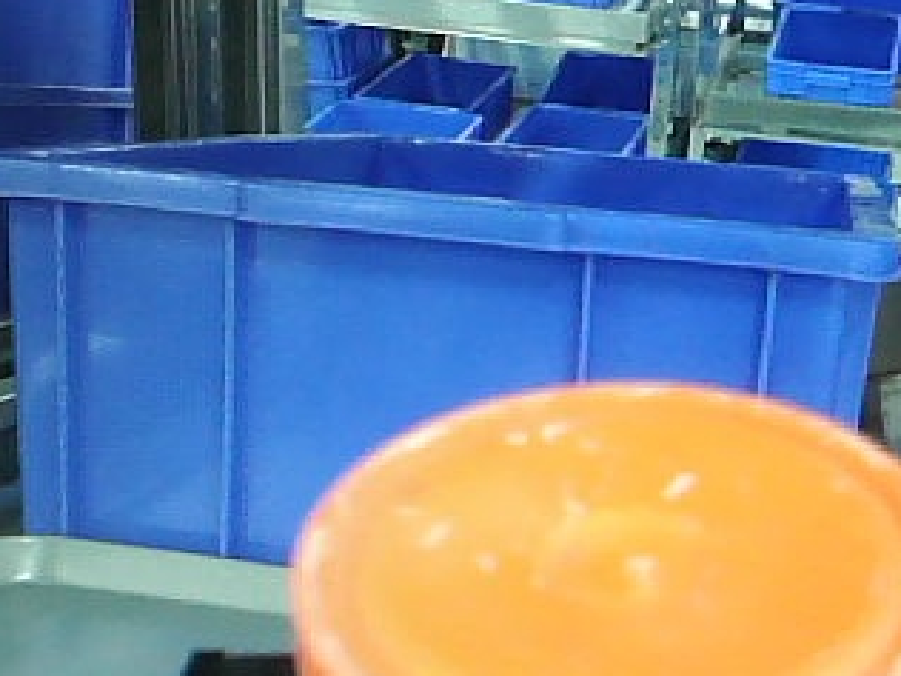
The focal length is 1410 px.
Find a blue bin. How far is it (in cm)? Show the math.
Position in the image: (209, 372)
Edge pixels: (18, 365), (875, 308)
Size in pixels = sqrt((875 - 18)^2 + (365 - 308)^2) = 859 px
True size: about 33.8 cm
Distance from the camera = focal length * true size / size in pixels = 1410 * 33.8 / 859 = 55.5 cm
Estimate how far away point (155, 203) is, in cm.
53.4
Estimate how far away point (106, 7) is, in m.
1.077
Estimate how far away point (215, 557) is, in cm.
57.1
